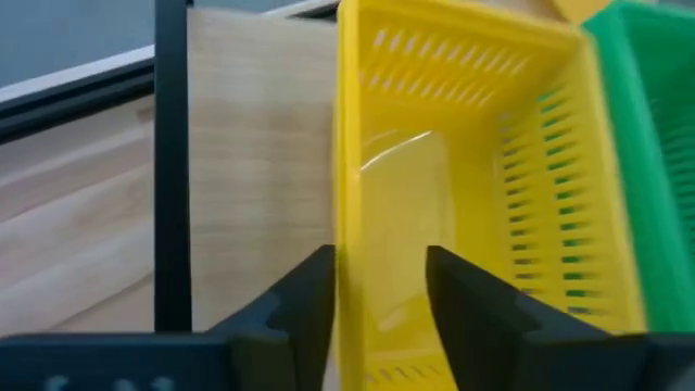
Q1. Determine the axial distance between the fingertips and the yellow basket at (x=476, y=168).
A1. 92 mm.

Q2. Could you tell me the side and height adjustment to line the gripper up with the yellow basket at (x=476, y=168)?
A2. Right: 59 mm / up: 5 mm.

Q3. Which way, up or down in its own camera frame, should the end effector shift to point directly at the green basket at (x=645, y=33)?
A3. Up.

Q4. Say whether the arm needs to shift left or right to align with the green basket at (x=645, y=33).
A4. Right.

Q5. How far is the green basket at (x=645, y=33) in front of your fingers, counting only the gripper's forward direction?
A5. 87 mm.

